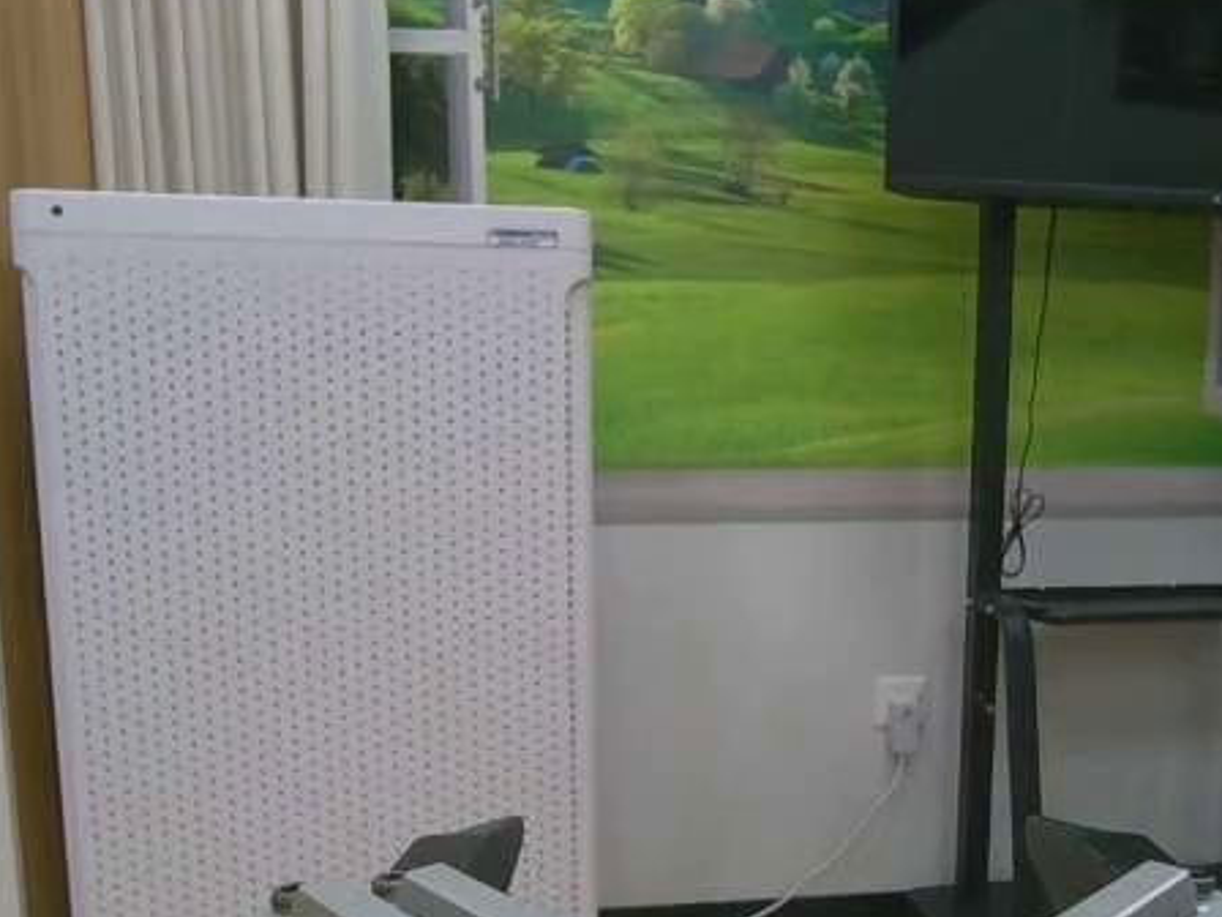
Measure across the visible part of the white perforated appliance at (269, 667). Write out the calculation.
True size ≈ 55.5 cm
Edges: (54, 670), (591, 665)
Size in pixels = √((591 − 54)² + (670 − 665)²) = 537 px
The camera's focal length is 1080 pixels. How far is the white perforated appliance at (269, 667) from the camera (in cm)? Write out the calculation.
Distance from the camera = focal length × true size / size in pixels = 1080 × 55.5 / 537 = 111.6 cm
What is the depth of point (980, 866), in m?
1.713
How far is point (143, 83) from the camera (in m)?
1.358
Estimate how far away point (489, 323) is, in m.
1.111
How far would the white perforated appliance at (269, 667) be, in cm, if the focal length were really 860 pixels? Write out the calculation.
Distance from the camera = focal length × true size / size in pixels = 860 × 55.5 / 537 = 88.9 cm
